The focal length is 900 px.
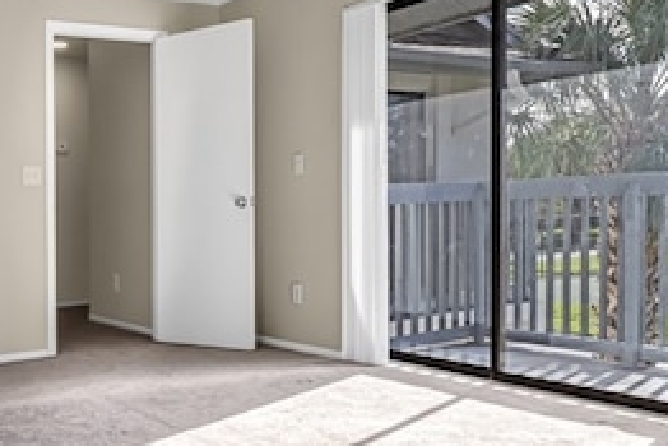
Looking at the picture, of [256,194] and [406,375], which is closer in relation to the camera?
[406,375]

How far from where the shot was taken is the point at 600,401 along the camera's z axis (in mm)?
4199

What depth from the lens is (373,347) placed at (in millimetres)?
5072

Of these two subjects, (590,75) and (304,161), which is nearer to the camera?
(590,75)

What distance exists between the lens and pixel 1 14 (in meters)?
5.10

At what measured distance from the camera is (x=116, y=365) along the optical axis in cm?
498

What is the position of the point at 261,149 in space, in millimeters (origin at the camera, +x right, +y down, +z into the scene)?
(-484, -475, 5812)

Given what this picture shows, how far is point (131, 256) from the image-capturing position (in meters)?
6.54

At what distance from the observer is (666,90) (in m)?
4.13

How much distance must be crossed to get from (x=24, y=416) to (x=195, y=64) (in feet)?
9.15

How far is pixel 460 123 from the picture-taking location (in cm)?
498

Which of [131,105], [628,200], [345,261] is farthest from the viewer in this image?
[131,105]

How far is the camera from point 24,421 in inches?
143

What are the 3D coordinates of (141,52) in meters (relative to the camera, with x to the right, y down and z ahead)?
(-1.40, -1.24, 6.39)

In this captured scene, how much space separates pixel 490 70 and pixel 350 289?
4.59 feet

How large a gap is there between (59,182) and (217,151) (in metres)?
2.59

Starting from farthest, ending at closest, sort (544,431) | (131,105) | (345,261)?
(131,105) > (345,261) > (544,431)

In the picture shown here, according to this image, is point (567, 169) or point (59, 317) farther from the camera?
point (59, 317)

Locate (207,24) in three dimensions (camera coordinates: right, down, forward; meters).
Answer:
(-0.88, -1.36, 6.15)

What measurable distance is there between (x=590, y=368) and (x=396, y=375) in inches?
36.2

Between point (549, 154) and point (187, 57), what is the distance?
2.40 metres

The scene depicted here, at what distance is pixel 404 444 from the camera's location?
3.42 metres

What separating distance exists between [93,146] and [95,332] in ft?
5.10
